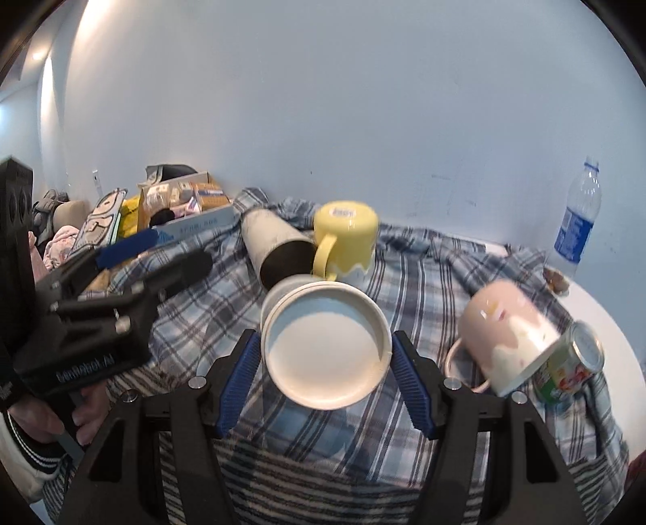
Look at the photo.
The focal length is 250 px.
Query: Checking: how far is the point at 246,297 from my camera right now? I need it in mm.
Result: Depth: 317 mm.
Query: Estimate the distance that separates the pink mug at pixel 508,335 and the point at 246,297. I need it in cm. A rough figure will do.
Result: I'd say 30 cm.
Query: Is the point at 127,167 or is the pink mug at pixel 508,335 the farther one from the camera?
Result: The point at 127,167 sits farther back.
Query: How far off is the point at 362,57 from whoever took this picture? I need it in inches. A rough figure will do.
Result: It's 12 in away.
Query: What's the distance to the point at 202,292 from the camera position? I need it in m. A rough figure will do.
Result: Somewhere near 0.32 m.
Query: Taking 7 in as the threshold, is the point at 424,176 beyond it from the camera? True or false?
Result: true
